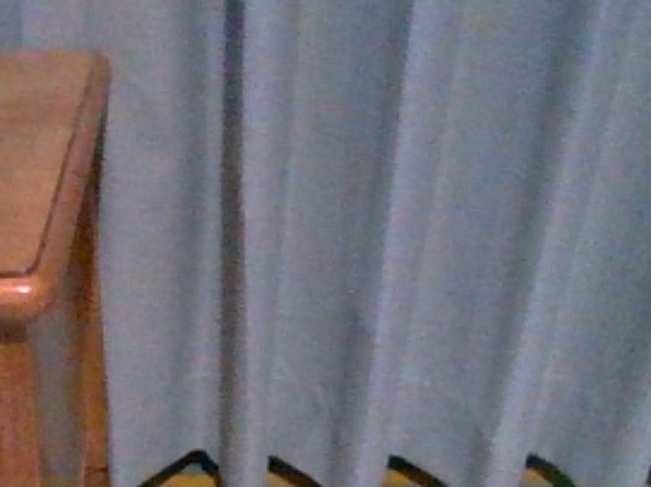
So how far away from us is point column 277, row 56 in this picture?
782 mm
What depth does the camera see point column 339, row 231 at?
933 mm
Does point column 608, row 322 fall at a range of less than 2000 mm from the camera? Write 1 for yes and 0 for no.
1
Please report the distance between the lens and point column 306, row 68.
842 mm
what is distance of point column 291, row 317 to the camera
975 mm
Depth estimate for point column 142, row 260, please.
902 mm
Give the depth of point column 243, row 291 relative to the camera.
901 mm
